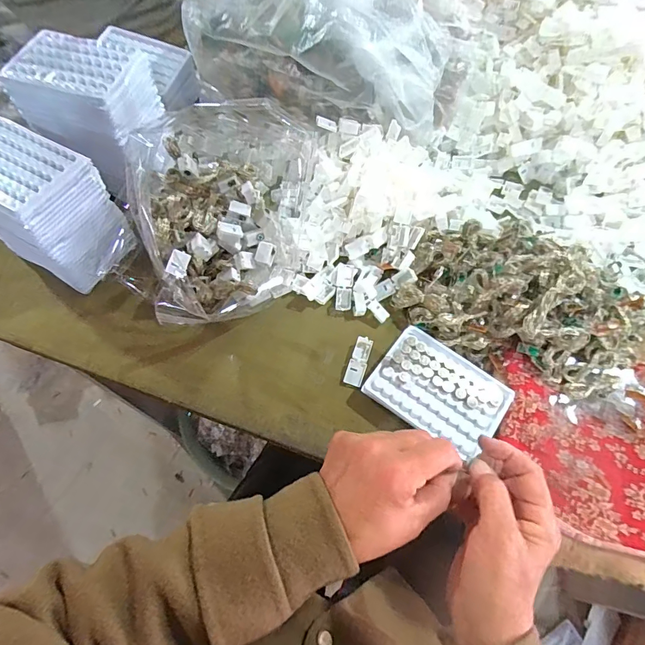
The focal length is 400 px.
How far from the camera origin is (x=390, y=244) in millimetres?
490

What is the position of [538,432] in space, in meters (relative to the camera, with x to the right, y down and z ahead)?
(0.215, 0.110, 0.401)

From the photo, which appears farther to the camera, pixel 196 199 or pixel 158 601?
pixel 196 199

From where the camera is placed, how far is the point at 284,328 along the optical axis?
468 millimetres

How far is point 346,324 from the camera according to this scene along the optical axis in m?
0.47

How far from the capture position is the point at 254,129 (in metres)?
0.55

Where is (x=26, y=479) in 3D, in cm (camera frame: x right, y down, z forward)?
(-70.8, 37.7, 96.7)

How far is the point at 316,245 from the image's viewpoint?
48.2 centimetres

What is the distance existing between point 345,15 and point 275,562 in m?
0.52

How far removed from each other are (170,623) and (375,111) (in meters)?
0.56

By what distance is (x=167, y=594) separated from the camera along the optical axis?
260mm

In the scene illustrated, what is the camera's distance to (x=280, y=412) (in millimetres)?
422

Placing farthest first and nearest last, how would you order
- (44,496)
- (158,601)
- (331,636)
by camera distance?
(44,496) > (331,636) > (158,601)

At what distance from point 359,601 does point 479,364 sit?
277 millimetres

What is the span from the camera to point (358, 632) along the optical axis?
1.216 ft

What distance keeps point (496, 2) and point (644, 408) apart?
1.912ft

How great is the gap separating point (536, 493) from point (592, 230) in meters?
0.38

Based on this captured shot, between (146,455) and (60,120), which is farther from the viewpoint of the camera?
(146,455)

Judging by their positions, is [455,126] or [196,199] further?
[455,126]

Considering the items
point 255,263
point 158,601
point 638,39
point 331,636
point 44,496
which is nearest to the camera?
point 158,601

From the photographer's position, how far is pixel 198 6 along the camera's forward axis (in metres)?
0.49

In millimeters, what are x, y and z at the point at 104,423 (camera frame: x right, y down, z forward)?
(-576, 267, 1064)

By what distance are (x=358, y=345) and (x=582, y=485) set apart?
252 millimetres
